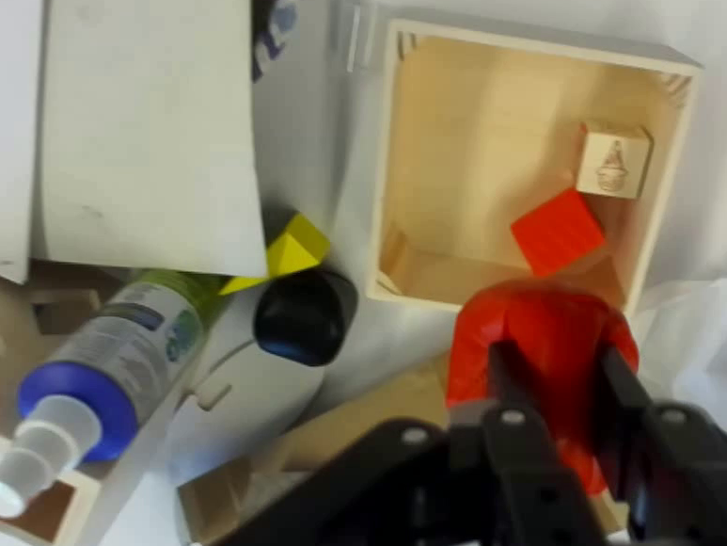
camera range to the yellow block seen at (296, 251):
37.0 cm
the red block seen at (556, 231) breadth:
4.0 cm
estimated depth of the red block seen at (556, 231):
35.2 cm
